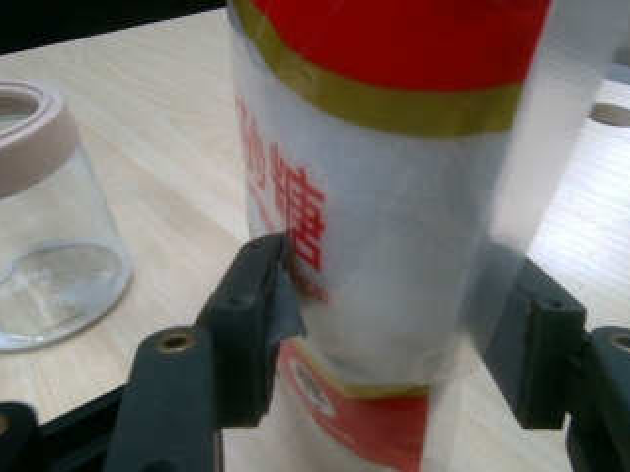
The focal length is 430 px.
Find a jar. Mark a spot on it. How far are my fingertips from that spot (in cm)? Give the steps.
Where the fingertips would meet: pixel (368, 262), depth ≈ 11.2 cm
Jar: pixel (18, 226), depth ≈ 15.8 cm
Forward = object depth − fingertip depth = 15.8 − 11.2 = 4.6 cm
Right of the fingertips ≈ -12.6 cm
Down from the fingertips ≈ -1.1 cm
Straight-line distance = √(forward² + right² + down²) = √(4.6² + (-12.6)² + (-1.1)²) = 13.5 cm
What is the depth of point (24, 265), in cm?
16.7
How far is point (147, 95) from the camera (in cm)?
40.7
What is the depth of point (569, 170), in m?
0.299
